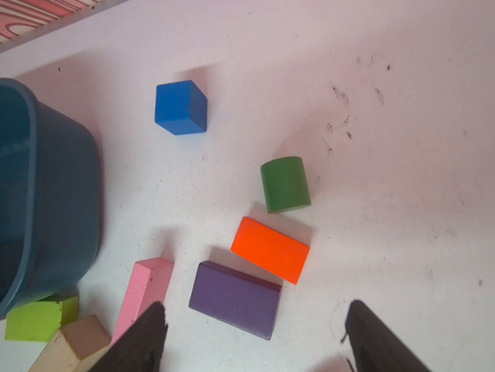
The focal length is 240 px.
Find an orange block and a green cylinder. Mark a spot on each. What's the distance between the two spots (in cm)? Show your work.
Orange block: pixel (271, 250), depth ≈ 16.6 cm
Green cylinder: pixel (284, 183), depth ≈ 15.6 cm
Offset in the image plane ≈ 4.4 cm
Depth offset = 16.6 - 15.6 = 1.0 cm
Distance = √(offset in the image plane² + depth offset²) = √(4.4² + 1.0²) = 4.5 cm
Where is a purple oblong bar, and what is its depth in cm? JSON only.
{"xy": [236, 298], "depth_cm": 16.7}
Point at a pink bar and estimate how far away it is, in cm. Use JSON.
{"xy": [147, 287], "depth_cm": 17.0}
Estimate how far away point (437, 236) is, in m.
0.154
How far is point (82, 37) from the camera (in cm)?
26.6
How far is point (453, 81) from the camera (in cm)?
16.6
